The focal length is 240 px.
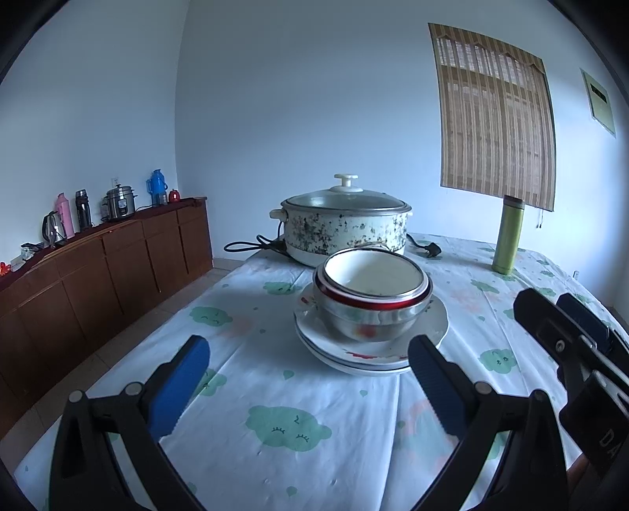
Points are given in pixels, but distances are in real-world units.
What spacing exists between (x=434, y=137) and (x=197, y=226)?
7.377ft

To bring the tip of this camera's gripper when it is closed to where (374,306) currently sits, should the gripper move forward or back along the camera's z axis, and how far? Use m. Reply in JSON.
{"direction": "forward", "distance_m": 0.063}

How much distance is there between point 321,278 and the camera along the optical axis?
233 millimetres

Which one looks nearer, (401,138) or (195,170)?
(401,138)

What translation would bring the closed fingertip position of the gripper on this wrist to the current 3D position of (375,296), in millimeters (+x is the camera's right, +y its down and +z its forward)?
(58, -12, 67)

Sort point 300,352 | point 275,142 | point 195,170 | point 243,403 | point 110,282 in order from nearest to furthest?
point 243,403
point 300,352
point 110,282
point 275,142
point 195,170

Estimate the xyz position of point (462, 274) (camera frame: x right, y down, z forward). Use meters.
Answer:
(0.328, 0.012, 0.433)

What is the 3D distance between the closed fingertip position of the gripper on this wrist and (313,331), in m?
0.106

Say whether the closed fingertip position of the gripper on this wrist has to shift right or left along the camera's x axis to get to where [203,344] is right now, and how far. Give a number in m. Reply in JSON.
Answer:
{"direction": "left", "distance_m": 0.048}

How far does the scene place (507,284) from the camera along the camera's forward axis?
389 millimetres

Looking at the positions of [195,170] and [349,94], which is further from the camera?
[195,170]

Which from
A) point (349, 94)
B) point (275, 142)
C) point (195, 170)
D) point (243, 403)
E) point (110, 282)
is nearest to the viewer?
point (243, 403)

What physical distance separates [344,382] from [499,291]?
1.226ft

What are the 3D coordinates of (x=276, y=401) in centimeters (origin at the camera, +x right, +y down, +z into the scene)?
(-2.8, 12.1, 19.5)

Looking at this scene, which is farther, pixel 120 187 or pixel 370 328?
pixel 120 187

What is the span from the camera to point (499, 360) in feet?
0.687

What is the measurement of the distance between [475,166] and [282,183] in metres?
1.606

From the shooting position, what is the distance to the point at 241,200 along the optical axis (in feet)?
6.965

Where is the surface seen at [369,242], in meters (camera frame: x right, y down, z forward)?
(0.109, -0.047, 0.412)

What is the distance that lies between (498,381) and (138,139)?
8.850 feet

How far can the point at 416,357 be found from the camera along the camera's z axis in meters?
0.099

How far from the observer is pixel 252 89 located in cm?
165.3

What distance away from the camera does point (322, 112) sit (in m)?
1.586

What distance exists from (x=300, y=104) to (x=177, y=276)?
1.850 meters

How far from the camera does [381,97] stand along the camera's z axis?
4.613 feet

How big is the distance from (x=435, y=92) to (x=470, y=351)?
6.318ft

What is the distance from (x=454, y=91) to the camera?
47.88 inches
